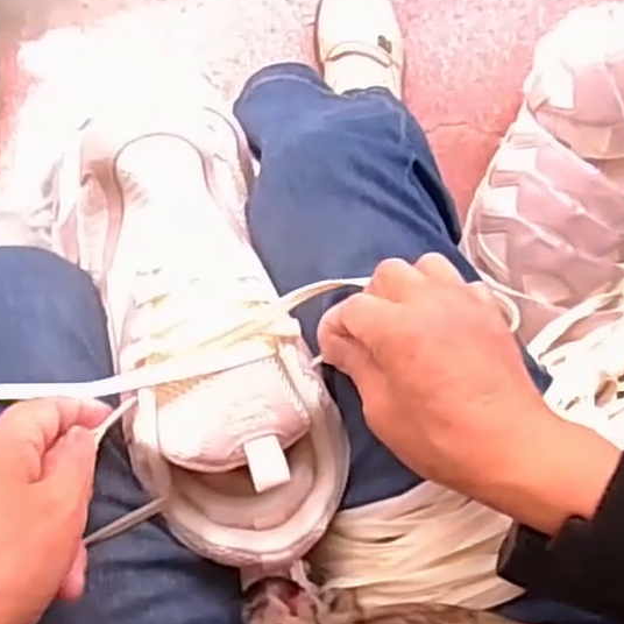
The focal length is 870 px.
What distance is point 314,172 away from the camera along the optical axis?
444mm

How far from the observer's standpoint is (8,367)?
0.40 metres

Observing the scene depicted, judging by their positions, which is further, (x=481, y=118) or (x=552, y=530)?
(x=481, y=118)

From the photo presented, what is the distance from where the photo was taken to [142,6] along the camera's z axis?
3.012ft

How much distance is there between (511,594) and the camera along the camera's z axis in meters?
0.39

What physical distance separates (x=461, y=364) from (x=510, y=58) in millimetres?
660

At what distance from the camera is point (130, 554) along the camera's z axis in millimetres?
401

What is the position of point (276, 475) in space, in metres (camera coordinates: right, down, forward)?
(-0.016, 0.073, 0.390)

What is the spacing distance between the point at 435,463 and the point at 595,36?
0.59 m

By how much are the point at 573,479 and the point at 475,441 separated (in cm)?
3.9

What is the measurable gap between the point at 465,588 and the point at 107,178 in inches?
10.29

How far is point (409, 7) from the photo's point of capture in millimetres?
914

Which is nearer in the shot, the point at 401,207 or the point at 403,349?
the point at 403,349

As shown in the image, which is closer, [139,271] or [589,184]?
[139,271]

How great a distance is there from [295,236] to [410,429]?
132 millimetres

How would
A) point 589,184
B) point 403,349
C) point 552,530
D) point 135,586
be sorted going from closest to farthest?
point 552,530 → point 403,349 → point 135,586 → point 589,184

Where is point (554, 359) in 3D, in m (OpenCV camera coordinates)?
(0.194, 0.038, 0.682)

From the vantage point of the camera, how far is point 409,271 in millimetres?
395

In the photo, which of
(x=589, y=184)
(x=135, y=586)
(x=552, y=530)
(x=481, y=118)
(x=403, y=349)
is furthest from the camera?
(x=481, y=118)

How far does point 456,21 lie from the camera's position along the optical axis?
917 mm

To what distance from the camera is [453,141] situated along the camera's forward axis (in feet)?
2.97

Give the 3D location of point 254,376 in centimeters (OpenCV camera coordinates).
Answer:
(-2.6, 2.9, 39.9)

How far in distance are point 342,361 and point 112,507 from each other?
0.12 meters
